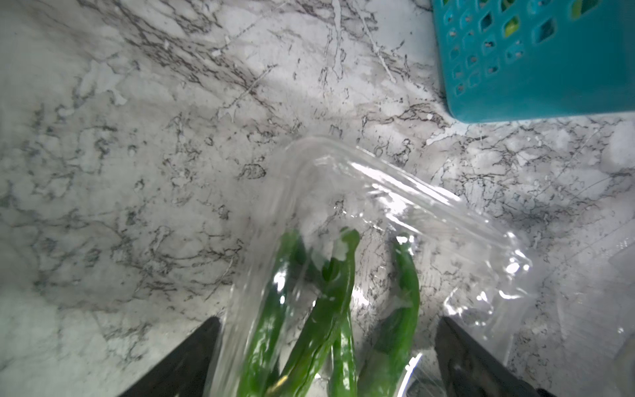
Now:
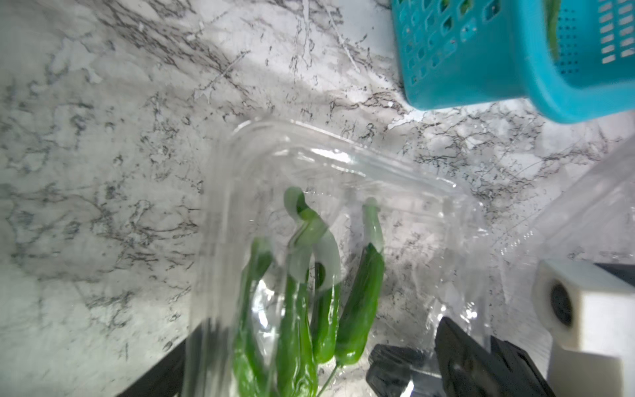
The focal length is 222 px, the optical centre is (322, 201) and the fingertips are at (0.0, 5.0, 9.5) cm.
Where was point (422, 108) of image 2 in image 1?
[466, 121]
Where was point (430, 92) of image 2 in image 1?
[480, 105]
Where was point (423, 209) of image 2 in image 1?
[466, 246]
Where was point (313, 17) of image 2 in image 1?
[345, 24]
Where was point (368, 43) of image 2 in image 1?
[406, 50]
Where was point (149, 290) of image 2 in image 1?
[167, 321]
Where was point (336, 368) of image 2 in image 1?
out of view
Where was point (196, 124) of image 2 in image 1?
[219, 144]
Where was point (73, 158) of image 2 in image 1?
[96, 183]
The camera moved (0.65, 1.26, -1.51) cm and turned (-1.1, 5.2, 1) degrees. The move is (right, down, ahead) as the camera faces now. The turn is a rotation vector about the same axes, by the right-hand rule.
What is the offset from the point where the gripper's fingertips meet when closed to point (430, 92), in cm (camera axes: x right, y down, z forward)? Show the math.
Same point in image 1: (480, 105)
Lens distortion: small
Corrected for the turn = (480, 105) rotated by (1.1, -5.2, -1) degrees = (451, 103)
Parallax in x = 451 - 430 = 21 px
Pixels from centre = 451 - 322 = 129 px
Depth = (focal length * move right - pixels from centre * move ahead) / parallax = (222 * 0.65 - 129 * (-1.51)) / 21 = (144.3 - (-194.79)) / 21 = 339.09 / 21 = 16.1 cm
Right of the camera ~ 7.8 cm
Down from the camera ~ -7.4 cm
From the fingertips = (right, down, depth) - fingertips = (7.8, -7.4, 16.1) - (0.0, 5.0, 9.5) = (7.8, -12.4, 6.6) cm
If I closed now, would that point be between the fingertips? no
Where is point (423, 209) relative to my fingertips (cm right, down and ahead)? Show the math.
Same point in image 1: (466, 246)
Lens distortion: small, but non-square pixels can throw off triangulation
Depth ~ 19.6 cm
Right of the camera = (x - centre x) * depth / focal length = (423 - 322) * 19.6 / 222 = 8.9 cm
Down from the camera = (y - centre y) * depth / focal length = (209 - 201) * 19.6 / 222 = 0.7 cm
From the fingertips = (right, down, depth) - fingertips = (8.9, 0.7, 19.6) - (0.0, 5.0, 9.5) = (8.9, -4.3, 10.1) cm
If I closed now, would that point be between the fingertips? no
